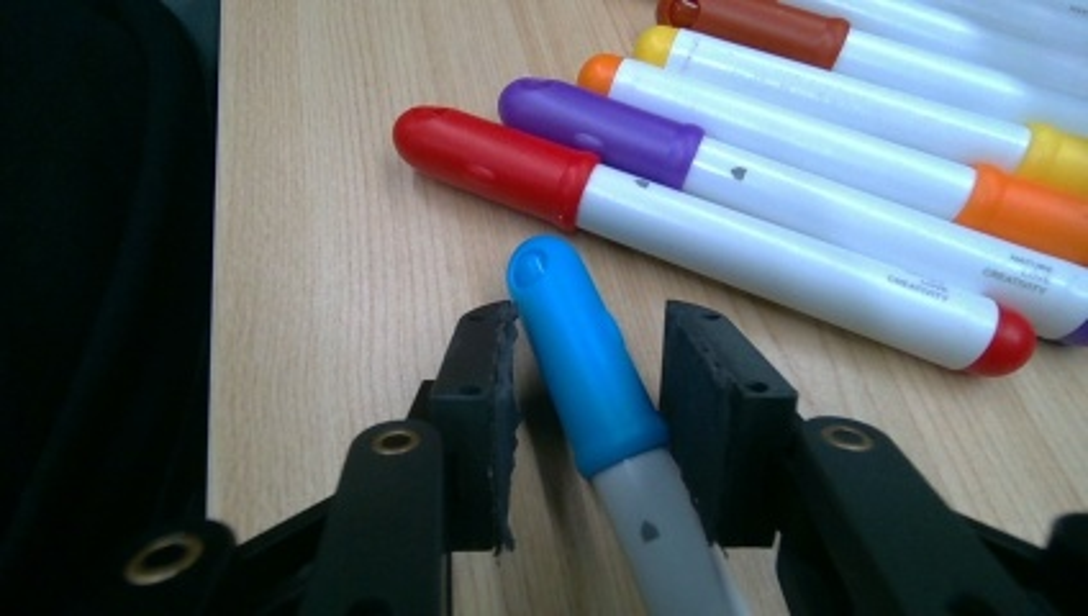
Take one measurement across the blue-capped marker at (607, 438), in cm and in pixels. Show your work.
Physical size ~ 1.4 cm
Endpoints: (574, 453), (657, 417)
Size in pixels = sqrt((657 - 574)**2 + (453 - 417)**2) = 90 px
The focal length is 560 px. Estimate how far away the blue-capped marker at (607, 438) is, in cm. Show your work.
Depth = focal length * physical size / size in pixels = 560 * 1.4 / 90 = 8.7 cm
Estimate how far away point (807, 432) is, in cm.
6.5
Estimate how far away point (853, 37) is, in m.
0.135
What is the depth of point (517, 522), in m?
0.101
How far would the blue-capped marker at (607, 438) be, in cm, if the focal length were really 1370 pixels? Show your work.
Depth = focal length * physical size / size in pixels = 1370 * 1.4 / 90 = 21.3 cm
